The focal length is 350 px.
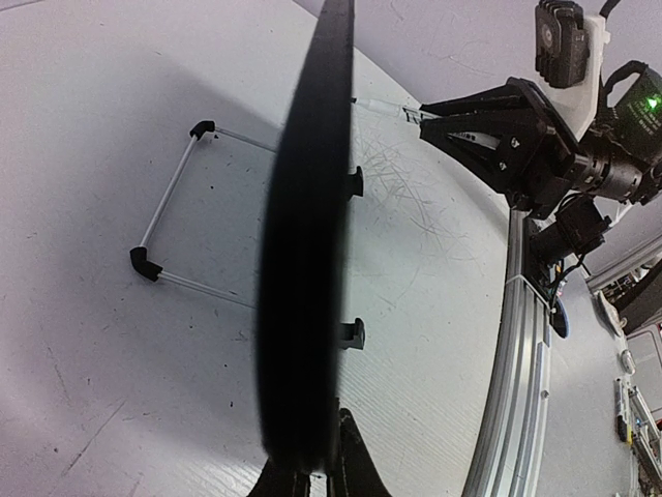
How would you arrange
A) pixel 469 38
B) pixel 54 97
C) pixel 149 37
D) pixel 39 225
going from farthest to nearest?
pixel 469 38
pixel 149 37
pixel 54 97
pixel 39 225

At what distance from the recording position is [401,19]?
1.993ft

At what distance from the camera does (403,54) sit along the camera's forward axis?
642 millimetres

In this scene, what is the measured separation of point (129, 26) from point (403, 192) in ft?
1.320

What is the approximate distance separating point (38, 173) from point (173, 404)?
0.622 ft

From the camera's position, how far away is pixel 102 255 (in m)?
0.200

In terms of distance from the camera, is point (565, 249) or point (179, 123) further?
point (565, 249)

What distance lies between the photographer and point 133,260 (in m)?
0.207

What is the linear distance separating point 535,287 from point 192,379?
49.5 centimetres

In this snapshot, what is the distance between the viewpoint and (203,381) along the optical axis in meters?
0.196

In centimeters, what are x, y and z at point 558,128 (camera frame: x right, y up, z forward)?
(15.7, 7.5, 19.0)

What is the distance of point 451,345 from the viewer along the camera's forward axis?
327 millimetres

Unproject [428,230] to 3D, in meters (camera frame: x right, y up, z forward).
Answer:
(0.128, 0.014, 0.410)

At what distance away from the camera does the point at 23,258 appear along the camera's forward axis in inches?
6.59

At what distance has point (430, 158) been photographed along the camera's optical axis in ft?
1.728

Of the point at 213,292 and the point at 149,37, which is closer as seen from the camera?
the point at 213,292

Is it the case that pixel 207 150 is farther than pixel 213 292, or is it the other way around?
pixel 207 150

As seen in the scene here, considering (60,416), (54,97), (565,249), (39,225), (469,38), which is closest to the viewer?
(60,416)

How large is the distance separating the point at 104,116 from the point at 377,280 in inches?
11.27

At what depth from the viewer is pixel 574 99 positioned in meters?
0.171

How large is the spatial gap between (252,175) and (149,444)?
9.07 inches

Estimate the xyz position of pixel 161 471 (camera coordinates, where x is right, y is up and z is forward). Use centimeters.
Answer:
(-8.9, -12.8, 15.4)

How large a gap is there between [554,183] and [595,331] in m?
0.635
